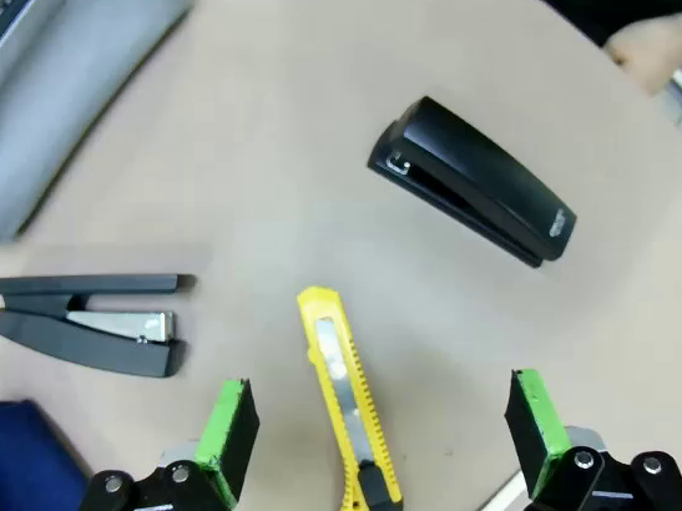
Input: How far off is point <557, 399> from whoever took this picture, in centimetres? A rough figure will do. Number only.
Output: 25
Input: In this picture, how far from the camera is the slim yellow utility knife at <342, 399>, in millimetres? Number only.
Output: 236
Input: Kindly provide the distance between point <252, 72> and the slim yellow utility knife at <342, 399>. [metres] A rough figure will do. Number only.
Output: 0.20
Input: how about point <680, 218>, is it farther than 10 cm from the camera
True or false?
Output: True.
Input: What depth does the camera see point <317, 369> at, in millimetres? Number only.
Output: 243
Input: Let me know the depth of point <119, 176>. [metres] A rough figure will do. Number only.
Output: 0.25
